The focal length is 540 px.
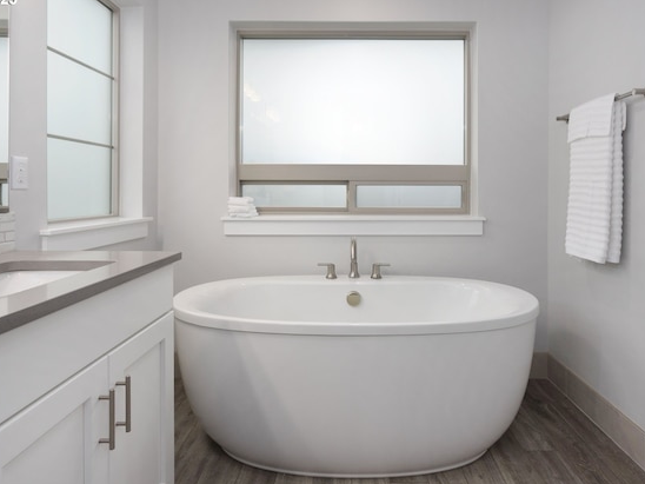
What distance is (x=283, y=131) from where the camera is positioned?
10.8ft

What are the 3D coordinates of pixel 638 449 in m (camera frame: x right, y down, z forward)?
(1.26, 0.83, 2.12)

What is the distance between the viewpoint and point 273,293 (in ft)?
9.51

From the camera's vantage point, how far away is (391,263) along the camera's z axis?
3.12 meters

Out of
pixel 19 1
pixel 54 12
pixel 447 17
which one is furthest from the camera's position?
pixel 447 17

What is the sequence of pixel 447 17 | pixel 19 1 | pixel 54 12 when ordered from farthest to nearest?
pixel 447 17
pixel 54 12
pixel 19 1

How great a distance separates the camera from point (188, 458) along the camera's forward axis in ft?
7.26

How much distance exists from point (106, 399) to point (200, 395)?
929 mm

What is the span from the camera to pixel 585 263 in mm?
2621

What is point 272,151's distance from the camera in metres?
3.31

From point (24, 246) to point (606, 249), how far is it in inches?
90.3

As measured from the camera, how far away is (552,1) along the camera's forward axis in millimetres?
2994

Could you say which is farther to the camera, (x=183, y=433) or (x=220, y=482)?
(x=183, y=433)

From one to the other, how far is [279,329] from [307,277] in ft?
3.36

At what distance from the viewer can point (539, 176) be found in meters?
3.07

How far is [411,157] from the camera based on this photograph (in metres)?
3.28

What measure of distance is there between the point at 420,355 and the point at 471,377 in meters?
0.22

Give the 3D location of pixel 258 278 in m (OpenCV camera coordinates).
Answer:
(-0.35, 0.20, 2.94)

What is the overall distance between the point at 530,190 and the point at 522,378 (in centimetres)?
133

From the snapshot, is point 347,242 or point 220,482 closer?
point 220,482

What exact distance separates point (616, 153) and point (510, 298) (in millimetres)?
781

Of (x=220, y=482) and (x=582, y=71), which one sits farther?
(x=582, y=71)

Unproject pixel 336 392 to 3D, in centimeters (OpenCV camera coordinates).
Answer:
(5, 55, 196)
